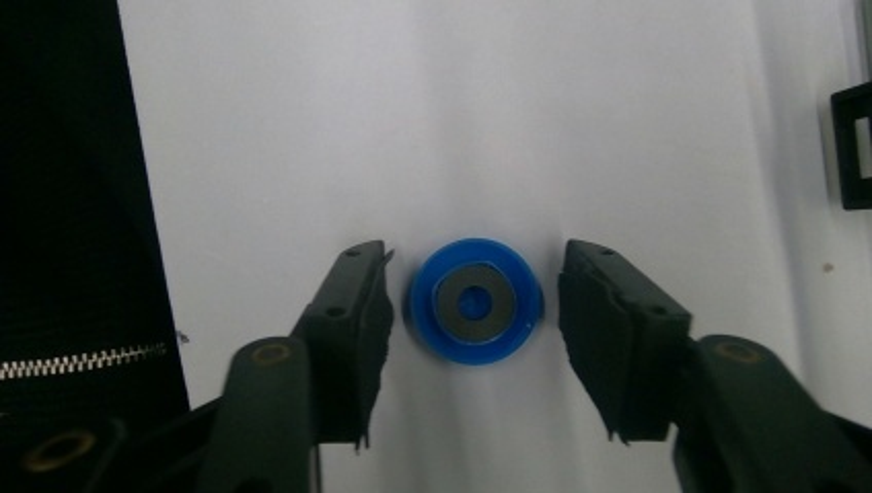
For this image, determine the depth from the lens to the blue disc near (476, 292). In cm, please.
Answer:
About 10 cm
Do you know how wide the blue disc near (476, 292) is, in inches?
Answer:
About 1 in
